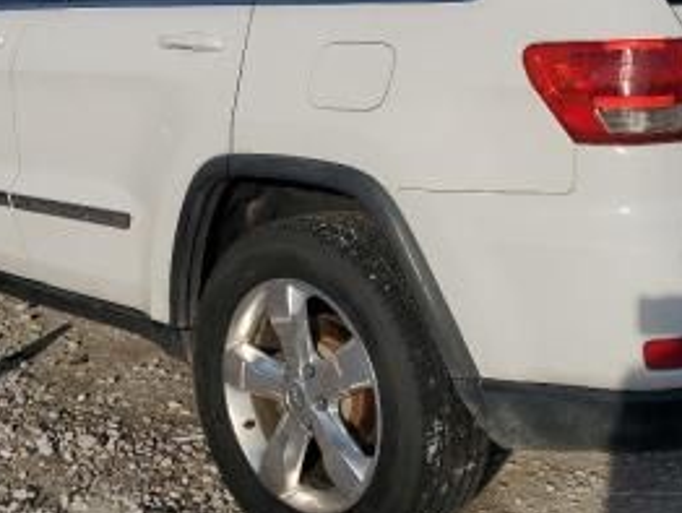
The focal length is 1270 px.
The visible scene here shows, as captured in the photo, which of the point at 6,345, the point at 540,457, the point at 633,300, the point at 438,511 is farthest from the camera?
the point at 6,345

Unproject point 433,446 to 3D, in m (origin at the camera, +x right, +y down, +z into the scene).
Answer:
(0.22, 0.44, 2.99)

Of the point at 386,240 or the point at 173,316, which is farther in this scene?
the point at 173,316

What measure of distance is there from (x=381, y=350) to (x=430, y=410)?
0.18 m

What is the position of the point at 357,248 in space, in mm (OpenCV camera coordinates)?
(41, -20, 3037)

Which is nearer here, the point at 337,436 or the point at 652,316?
the point at 652,316

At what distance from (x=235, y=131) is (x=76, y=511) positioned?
48.1 inches

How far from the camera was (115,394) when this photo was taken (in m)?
4.54

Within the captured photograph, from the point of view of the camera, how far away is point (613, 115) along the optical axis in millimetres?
2569

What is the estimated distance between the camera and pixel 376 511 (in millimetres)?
3098

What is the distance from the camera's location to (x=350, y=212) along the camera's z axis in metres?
3.15

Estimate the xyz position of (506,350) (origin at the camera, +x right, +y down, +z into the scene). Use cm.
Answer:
(36, 20, 277)

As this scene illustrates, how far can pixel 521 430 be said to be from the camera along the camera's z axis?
281cm

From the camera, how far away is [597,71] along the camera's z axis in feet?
8.44

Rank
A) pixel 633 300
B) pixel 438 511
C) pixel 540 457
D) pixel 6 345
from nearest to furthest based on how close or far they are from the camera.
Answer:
pixel 633 300 < pixel 438 511 < pixel 540 457 < pixel 6 345

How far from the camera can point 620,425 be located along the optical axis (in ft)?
8.91

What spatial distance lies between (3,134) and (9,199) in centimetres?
21

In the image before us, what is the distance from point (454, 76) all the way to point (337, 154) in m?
0.38

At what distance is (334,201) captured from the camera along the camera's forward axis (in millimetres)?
3142

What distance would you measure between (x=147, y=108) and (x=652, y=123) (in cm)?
152

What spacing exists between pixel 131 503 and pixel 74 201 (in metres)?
0.90

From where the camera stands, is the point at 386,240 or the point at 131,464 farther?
the point at 131,464

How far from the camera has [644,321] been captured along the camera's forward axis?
262 cm
